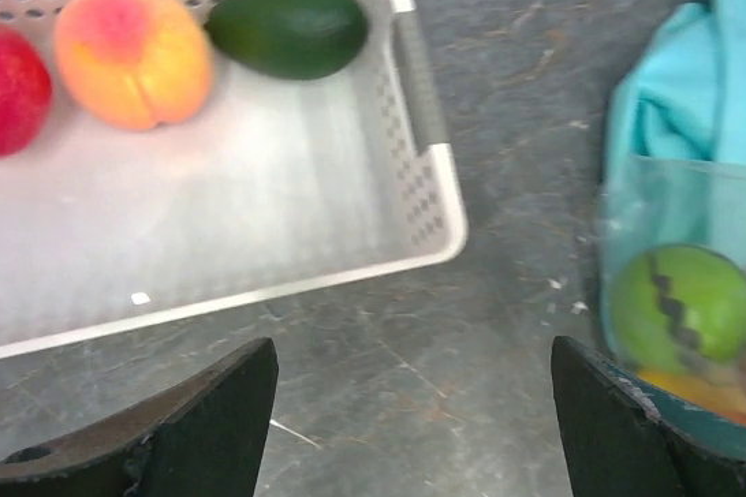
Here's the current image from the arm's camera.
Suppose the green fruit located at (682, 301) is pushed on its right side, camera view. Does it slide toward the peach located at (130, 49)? yes
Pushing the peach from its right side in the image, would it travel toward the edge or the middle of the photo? the edge
